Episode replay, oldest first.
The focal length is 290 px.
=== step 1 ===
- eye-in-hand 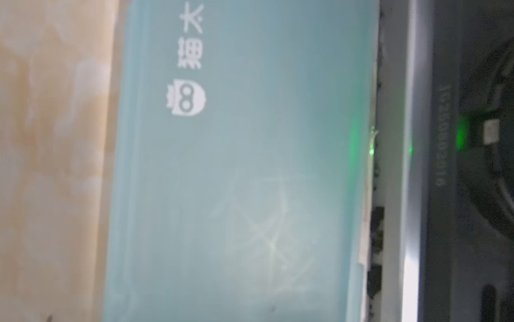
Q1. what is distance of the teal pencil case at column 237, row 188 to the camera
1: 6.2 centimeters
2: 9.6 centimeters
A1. 2

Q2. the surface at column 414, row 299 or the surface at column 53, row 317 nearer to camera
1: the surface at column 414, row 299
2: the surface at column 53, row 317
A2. 2

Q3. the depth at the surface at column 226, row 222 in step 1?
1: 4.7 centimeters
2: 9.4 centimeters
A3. 2

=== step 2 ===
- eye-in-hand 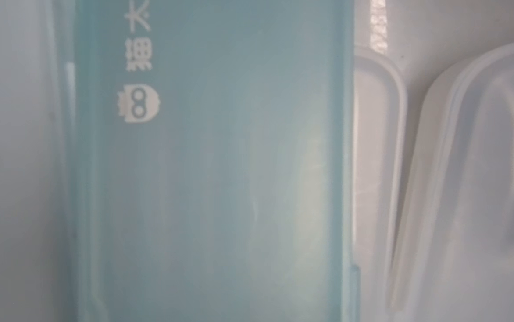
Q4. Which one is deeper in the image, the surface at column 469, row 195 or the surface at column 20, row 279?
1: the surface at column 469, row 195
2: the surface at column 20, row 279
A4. 1

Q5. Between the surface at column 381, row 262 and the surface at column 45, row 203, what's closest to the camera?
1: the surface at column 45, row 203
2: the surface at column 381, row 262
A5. 1

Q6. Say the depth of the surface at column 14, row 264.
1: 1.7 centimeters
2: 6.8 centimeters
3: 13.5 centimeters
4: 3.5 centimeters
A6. 2

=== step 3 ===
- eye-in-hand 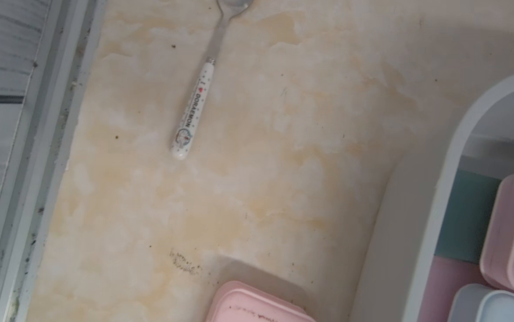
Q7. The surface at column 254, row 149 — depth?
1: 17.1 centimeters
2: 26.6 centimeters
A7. 2

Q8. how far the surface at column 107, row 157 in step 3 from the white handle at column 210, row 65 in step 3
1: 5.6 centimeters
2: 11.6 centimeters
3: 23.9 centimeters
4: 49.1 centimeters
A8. 2

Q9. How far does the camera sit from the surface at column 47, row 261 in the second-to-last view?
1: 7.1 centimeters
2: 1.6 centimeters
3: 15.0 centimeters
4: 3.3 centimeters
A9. 1

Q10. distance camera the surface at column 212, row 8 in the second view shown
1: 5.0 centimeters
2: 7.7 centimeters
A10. 2

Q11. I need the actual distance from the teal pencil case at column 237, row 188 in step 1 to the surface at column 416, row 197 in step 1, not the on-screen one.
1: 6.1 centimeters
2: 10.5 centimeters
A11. 1

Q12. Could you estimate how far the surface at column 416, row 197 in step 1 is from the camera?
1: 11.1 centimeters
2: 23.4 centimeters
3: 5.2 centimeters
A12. 1

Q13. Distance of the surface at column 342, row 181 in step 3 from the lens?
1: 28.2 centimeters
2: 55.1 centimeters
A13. 1

